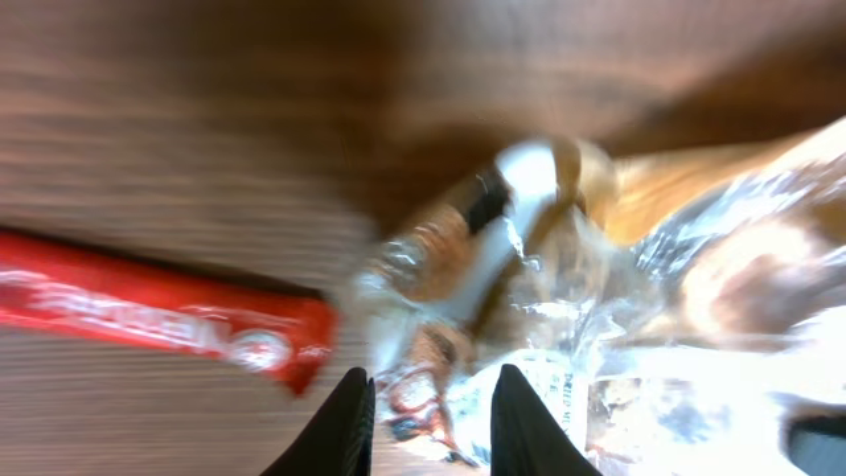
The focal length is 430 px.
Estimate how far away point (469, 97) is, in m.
0.10
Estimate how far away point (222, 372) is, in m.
0.14
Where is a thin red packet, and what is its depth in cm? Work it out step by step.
Location: (83, 292)
Opposite edges: (153, 347), (170, 271)
Size in the image = sqrt((170 - 153)^2 + (347 - 271)^2) = 78 px
Physical size ≈ 2.2 cm
Distance = focal length * physical size / size in the image = 430 * 2.2 / 78 = 12.1 cm
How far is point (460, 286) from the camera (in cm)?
10.9
